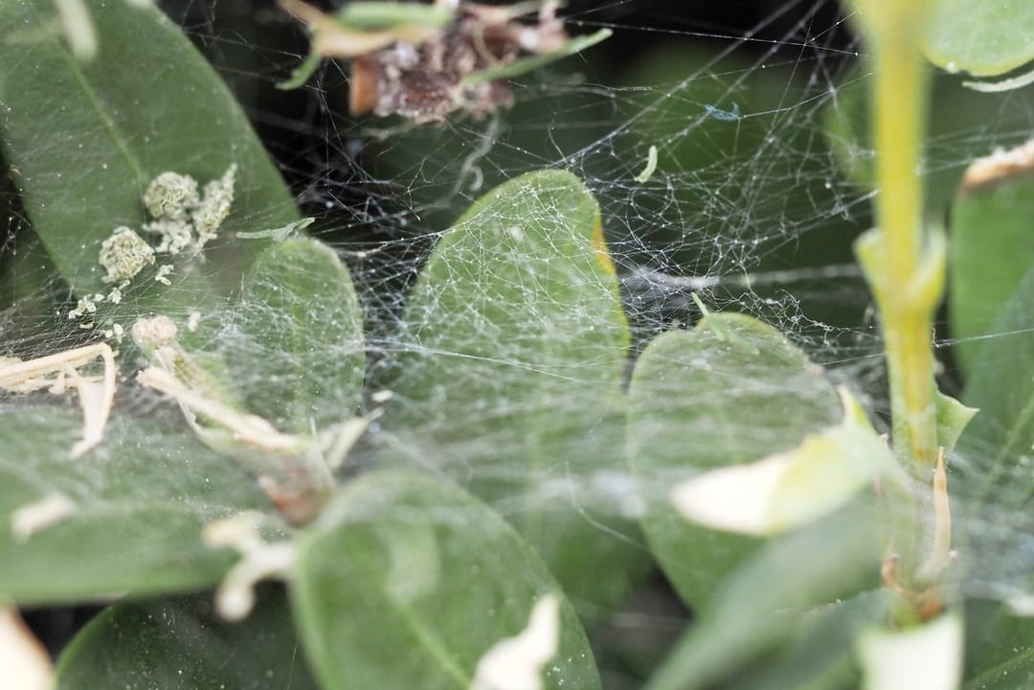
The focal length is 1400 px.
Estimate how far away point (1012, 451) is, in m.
0.070
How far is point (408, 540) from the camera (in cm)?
5.5
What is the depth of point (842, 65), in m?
0.085
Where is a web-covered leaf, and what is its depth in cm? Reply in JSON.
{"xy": [525, 376], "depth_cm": 7.1}
